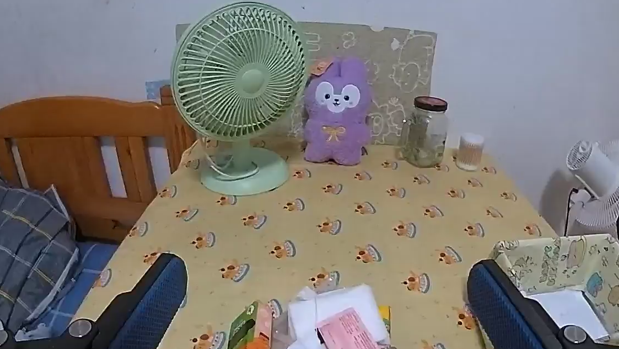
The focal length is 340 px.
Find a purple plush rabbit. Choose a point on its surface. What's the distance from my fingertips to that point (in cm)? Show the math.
Where the fingertips would meet: at (324, 248), depth ≈ 13.1 cm
Purple plush rabbit: at (337, 112), depth ≈ 66.9 cm
Forward = object depth - fingertip depth = 66.9 - 13.1 = 53.8 cm
Right of the fingertips ≈ 2.5 cm
Down from the fingertips ≈ -12.7 cm
Total distance = sqrt(forward^2 + right^2 + down^2) = sqrt(53.8^2 + 2.5^2 + (-12.7)^2) = 55.3 cm
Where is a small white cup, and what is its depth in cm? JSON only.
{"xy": [469, 151], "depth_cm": 69.0}
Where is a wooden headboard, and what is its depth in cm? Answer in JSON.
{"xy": [73, 149], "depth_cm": 76.2}
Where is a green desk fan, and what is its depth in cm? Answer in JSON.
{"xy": [238, 99], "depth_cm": 46.4}
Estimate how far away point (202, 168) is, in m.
0.64
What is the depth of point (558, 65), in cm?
71.5
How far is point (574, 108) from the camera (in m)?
0.76
